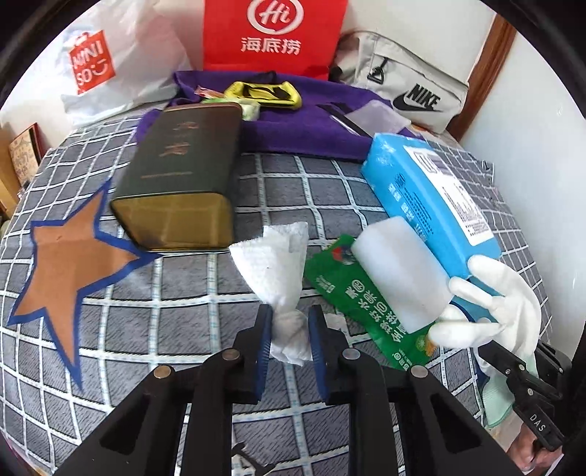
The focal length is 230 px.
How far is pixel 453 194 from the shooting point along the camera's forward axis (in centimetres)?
16.0

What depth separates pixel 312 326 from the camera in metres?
0.10

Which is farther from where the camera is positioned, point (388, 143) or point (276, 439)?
point (388, 143)

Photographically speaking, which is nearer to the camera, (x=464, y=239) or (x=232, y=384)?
(x=232, y=384)

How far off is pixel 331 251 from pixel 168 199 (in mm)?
122

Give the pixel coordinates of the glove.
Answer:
(518, 310)

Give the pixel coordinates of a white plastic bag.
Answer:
(109, 62)

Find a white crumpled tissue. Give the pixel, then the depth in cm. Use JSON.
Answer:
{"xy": [278, 256], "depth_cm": 12.9}

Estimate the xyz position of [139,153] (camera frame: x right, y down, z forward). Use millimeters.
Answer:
(-102, -68, 116)

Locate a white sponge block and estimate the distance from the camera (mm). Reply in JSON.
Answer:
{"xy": [399, 271], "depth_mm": 132}

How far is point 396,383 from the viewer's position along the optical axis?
66 mm

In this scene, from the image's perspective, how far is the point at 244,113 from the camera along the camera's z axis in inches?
8.32

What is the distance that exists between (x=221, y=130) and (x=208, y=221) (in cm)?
6.8

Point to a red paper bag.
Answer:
(270, 33)

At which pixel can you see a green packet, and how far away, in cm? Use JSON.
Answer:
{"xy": [351, 297], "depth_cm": 15.7}

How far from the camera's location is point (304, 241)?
146 millimetres

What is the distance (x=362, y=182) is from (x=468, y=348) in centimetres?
20.5

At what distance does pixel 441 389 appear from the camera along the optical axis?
0.176ft

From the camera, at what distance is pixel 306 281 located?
16.0cm

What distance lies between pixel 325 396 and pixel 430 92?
0.54 m

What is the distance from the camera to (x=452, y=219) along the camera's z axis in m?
0.14

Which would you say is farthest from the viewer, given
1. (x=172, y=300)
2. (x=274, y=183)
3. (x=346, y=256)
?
(x=274, y=183)

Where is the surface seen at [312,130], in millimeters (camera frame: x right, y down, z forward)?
(24, -125, 202)
